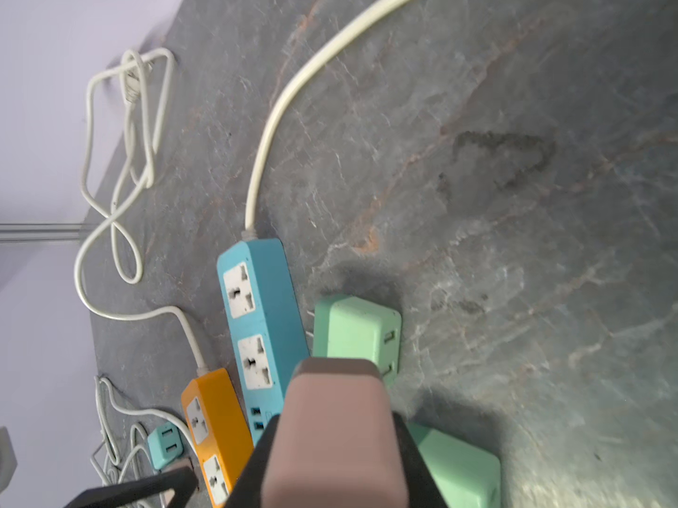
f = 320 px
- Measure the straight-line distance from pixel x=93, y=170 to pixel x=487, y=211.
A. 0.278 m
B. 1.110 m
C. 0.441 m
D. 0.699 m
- D. 0.699 m
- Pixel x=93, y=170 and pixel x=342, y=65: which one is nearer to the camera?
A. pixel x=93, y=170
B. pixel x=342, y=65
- B. pixel x=342, y=65
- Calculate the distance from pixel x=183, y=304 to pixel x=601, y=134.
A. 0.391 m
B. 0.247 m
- A. 0.391 m
